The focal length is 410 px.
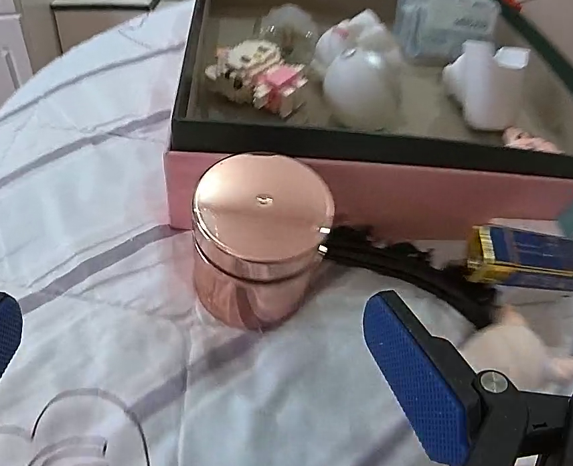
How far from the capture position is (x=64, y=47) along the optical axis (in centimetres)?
98.2

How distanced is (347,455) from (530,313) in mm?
117

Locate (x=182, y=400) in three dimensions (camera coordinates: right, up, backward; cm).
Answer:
(-3.3, -5.9, -13.2)

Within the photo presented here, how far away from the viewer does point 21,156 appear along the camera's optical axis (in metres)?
0.180

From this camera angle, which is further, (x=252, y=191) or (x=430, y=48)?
(x=430, y=48)

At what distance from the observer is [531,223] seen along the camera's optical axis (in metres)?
0.191

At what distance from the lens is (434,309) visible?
0.174 m

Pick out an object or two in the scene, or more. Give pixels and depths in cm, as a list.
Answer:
- pink-and-white block-built toy (256, 73): 21.0 cm
- shiny rose-gold cylindrical canister (261, 239): 12.4 cm
- small pink pig doll (514, 351): 13.2 cm
- round bench (266, 438): 13.0 cm
- white rounded figurine (360, 70): 19.8 cm
- curved black strip (407, 264): 17.7 cm

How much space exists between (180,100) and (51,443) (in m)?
0.135

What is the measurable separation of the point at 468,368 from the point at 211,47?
0.238 metres

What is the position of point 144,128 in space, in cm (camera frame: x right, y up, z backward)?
(-7.6, 5.6, -20.8)

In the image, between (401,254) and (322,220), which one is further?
(401,254)

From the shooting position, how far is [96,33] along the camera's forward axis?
3.128 feet

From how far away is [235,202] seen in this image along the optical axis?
0.128m

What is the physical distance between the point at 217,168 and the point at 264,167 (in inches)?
0.63

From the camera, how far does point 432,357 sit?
87 mm

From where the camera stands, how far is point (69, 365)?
0.129m

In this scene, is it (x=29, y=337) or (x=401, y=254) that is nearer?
(x=29, y=337)
